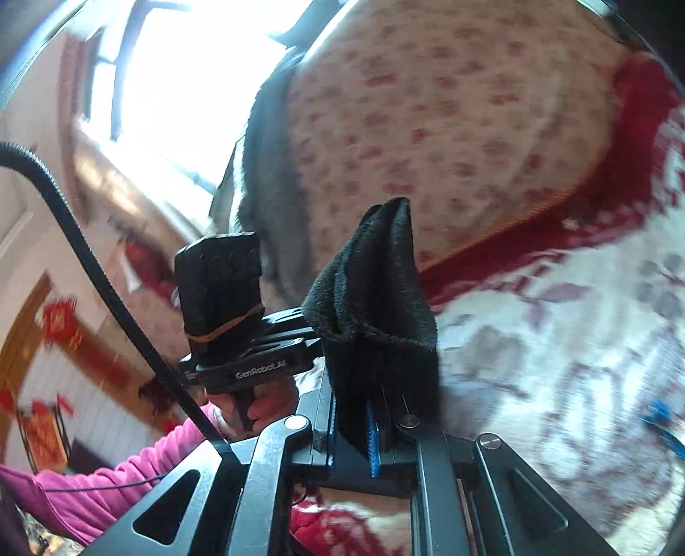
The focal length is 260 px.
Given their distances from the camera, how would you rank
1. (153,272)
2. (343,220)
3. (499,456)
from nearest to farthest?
1. (499,456)
2. (343,220)
3. (153,272)

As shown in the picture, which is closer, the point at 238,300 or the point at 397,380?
the point at 397,380

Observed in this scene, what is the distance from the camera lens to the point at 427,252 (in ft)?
1.518

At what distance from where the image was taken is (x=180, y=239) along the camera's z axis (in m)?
1.100

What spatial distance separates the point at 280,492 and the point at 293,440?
0.021 metres

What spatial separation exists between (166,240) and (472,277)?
4.661 ft

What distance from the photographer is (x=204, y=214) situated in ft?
4.131

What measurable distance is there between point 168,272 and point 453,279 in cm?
151.4

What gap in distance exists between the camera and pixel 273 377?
6.06 inches

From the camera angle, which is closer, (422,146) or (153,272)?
(422,146)

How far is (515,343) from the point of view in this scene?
0.730ft

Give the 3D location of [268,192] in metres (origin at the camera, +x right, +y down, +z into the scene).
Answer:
(-0.204, -0.301, 0.649)

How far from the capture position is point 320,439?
0.259 ft

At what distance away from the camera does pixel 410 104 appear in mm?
364

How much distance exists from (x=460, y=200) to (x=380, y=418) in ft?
1.317

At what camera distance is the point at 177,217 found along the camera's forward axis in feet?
3.544

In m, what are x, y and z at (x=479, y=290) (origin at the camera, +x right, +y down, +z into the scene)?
(0.185, -0.019, 0.330)
